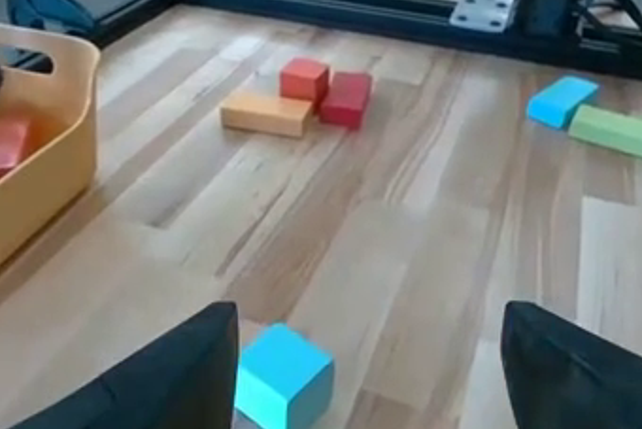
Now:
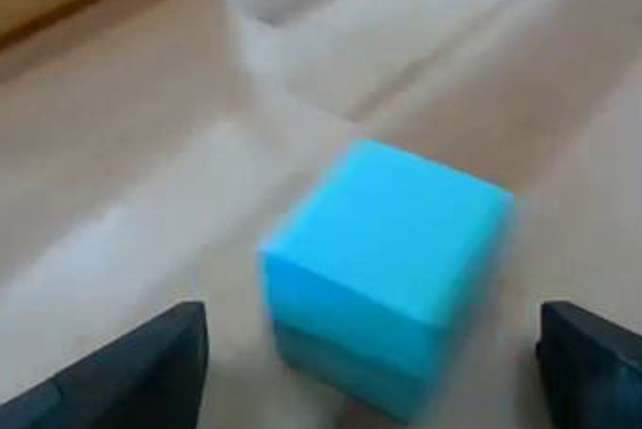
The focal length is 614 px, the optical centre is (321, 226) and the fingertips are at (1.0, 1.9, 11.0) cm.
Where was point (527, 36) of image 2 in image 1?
[293, 211]
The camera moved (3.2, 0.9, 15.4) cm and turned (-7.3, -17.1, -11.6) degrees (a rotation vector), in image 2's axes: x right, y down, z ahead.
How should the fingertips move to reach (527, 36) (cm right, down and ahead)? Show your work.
In image 1: (293, 211)
Lens distortion: small
Without the rotation = (293, 211) rotated by (7.3, 17.1, 11.6) degrees = (491, 144)
Shift in y = 144 - 36 = 108 px
Pixels from centre = 144 - 226 = -82 px
Depth = (focal length * move down - pixels from centre * move ahead) / shift = (614 * 0.9 - (-82) * 15.4) / 108 = (552.6 - (-1262.8)) / 108 = 1815.4 / 108 = 16.8 cm
Right of the camera = (x - centre x) * depth / focal length = (527 - 321) * 16.8 / 614 = 5.6 cm
Down from the camera = (y - centre y) * depth / focal length = (36 - 226) * 16.8 / 614 = -5.2 cm
From the fingertips = (right, down, depth) - fingertips = (5.6, -5.2, 16.8) - (1.0, 1.9, 11.0) = (4.6, -7.1, 5.8) cm
If I closed now, would that point be between the fingertips? no
